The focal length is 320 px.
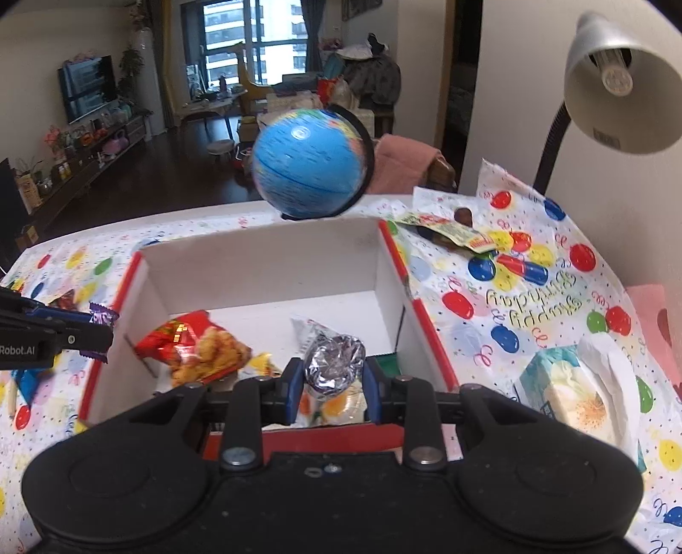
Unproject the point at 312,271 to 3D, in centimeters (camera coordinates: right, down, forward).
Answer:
(-2.6, -2.3, 37.6)

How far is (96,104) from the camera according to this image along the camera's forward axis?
2.559 metres

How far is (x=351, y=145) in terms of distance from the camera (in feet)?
1.104

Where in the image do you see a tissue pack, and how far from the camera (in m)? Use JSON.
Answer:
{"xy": [571, 384], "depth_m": 0.220}

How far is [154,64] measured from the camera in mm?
3099

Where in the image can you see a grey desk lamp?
(618, 81)

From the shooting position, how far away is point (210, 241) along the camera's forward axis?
32.8 cm

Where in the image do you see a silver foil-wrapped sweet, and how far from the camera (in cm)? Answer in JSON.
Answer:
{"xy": [333, 360], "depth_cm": 14.1}

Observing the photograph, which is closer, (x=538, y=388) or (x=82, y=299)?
(x=538, y=388)

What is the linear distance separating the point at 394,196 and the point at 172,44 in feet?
16.068

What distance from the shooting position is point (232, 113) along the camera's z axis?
3.255 meters

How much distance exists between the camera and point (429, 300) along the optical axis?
0.387m

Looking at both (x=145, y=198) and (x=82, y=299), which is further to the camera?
(x=145, y=198)

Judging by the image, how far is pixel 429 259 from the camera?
453mm

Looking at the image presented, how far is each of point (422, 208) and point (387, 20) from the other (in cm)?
193.0

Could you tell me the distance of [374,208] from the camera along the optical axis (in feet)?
1.799

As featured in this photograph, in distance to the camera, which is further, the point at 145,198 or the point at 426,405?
the point at 145,198

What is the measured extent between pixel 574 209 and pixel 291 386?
731 millimetres

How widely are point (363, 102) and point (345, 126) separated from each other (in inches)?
68.24

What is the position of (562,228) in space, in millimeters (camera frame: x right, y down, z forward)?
(351, -97, 392)
